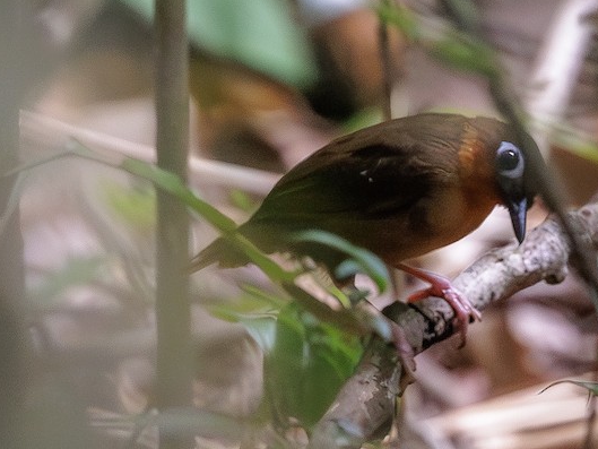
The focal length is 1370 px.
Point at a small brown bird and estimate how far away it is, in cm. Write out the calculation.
Pixel: (397, 195)
Edges: (191, 262), (538, 165)
Span in the image = sqrt((538 - 191)^2 + (262 - 165)^2) = 360 px
Real span: about 12.2 cm
Depth = focal length * real span / span in the image = 1370 * 12.2 / 360 = 46.4 cm
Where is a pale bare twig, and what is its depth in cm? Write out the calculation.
Pixel: (140, 152)
Edges: (22, 121), (274, 184)
Span in the image = sqrt((274 - 22)^2 + (184 - 121)^2) = 260 px
Real span: about 10.1 cm
Depth = focal length * real span / span in the image = 1370 * 10.1 / 260 = 53.2 cm
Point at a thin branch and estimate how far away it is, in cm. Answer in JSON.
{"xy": [418, 330], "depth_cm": 47.1}
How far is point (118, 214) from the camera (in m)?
0.450
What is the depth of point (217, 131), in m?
0.633
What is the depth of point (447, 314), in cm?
48.6
